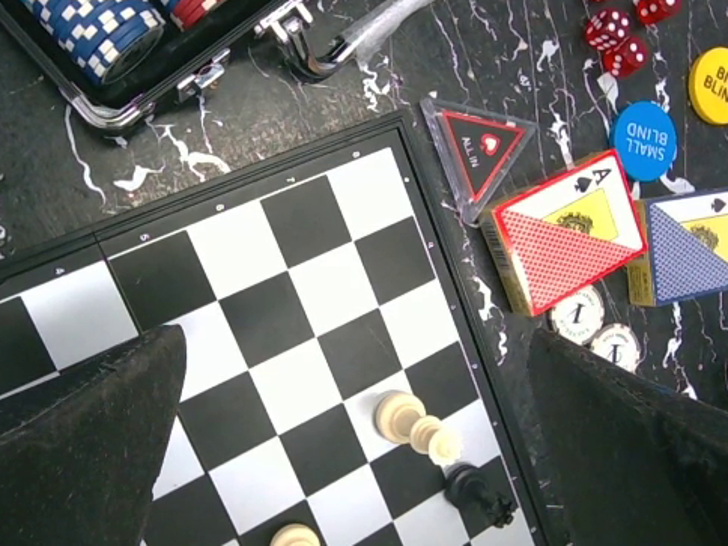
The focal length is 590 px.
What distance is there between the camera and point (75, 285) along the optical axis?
249mm

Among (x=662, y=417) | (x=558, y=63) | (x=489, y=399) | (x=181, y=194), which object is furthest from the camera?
(x=558, y=63)

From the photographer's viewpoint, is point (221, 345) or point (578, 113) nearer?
point (221, 345)

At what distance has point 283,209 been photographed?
0.278 m

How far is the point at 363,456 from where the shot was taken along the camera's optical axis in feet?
0.974

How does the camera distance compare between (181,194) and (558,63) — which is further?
(558,63)

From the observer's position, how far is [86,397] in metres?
0.098

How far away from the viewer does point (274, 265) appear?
0.910ft

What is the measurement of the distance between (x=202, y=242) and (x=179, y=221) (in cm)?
1.3

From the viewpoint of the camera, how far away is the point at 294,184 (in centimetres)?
27.9

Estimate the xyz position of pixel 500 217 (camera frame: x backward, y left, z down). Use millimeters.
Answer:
(-318, -73, -30)

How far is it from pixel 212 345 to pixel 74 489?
0.177 m

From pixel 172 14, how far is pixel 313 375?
0.566 feet

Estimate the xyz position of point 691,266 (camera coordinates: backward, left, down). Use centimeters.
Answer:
(-36.6, -20.5, -0.4)

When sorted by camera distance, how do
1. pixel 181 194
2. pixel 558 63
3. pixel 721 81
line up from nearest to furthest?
1. pixel 181 194
2. pixel 558 63
3. pixel 721 81

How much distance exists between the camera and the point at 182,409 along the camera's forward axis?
26.6cm

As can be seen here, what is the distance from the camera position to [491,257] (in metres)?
0.341

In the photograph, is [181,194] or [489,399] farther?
[489,399]

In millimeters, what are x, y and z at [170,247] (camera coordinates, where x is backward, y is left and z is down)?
(-261, 86, -11)

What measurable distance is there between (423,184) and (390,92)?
0.183 ft

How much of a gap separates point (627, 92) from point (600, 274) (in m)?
0.121

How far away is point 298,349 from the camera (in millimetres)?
283

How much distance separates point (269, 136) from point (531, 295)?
6.49 inches
